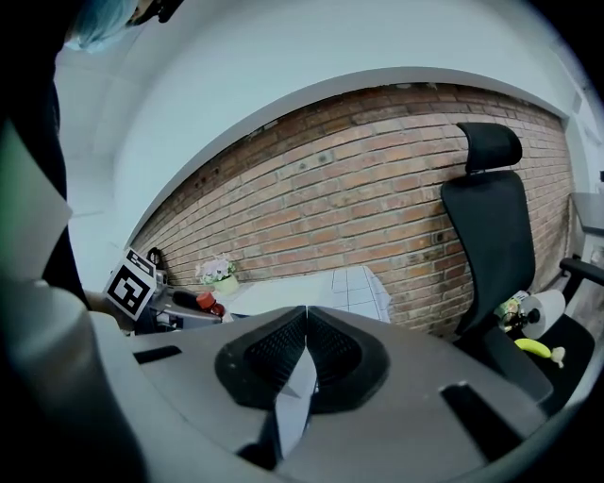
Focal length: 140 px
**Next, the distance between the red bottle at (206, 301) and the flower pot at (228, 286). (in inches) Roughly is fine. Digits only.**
18

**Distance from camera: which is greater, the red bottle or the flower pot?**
flower pot

